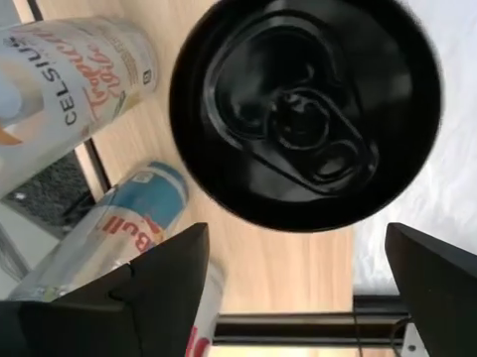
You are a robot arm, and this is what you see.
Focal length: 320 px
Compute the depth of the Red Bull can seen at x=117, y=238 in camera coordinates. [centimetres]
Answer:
Approximately 17.9 centimeters.
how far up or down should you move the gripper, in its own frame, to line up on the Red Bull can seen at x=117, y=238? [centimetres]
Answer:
Down: 3.5 centimeters.
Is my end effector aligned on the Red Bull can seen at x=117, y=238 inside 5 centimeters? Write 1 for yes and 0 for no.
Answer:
0
